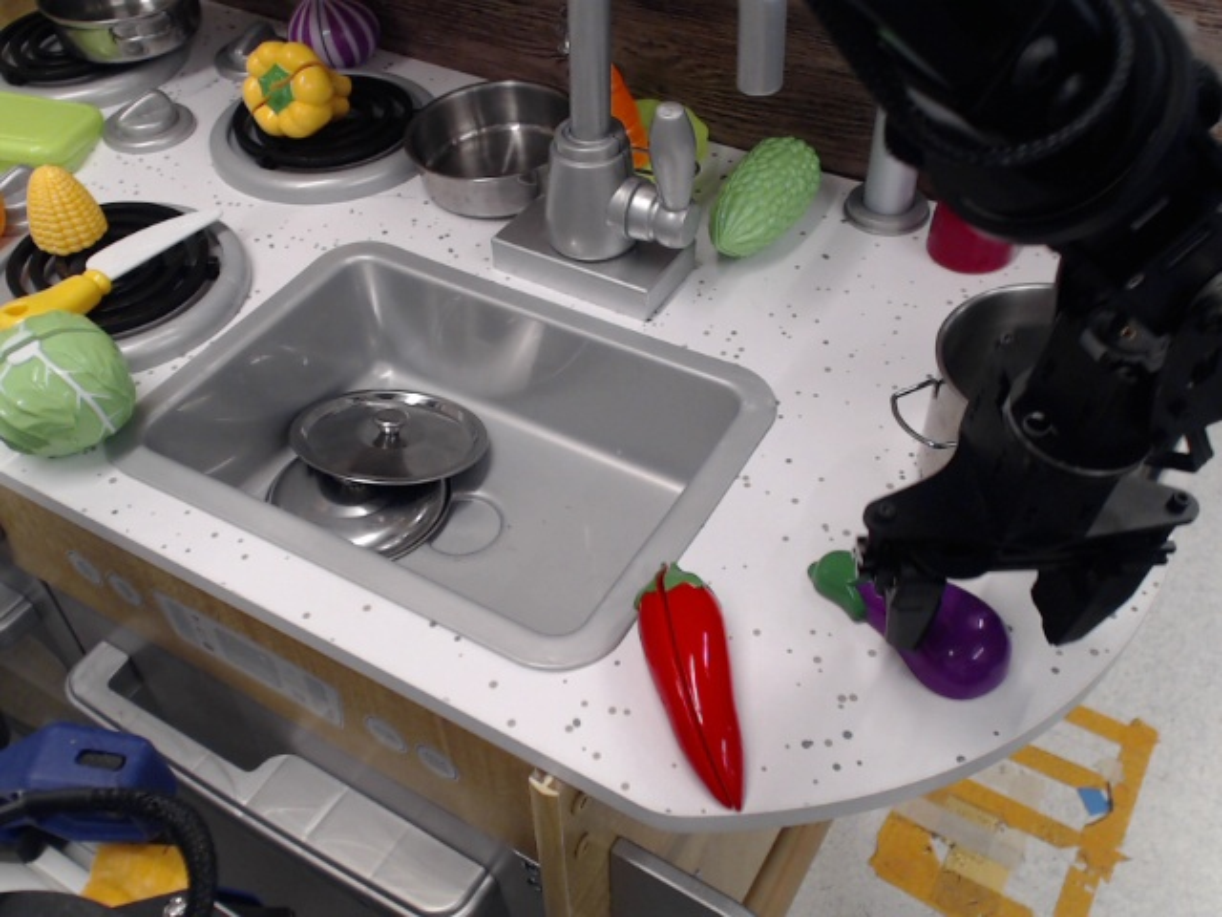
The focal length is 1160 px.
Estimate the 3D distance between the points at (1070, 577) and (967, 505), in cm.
6.1
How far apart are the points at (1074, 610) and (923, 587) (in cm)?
6.5
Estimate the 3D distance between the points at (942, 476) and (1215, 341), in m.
0.105
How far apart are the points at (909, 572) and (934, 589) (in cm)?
1.1
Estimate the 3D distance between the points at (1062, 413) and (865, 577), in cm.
8.6
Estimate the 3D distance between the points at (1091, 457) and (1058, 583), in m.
0.101
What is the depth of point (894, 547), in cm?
36.4
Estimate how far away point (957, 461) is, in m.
0.364
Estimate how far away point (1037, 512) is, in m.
0.335
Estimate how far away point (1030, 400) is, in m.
0.320
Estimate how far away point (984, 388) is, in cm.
35.1
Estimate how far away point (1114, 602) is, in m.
0.374
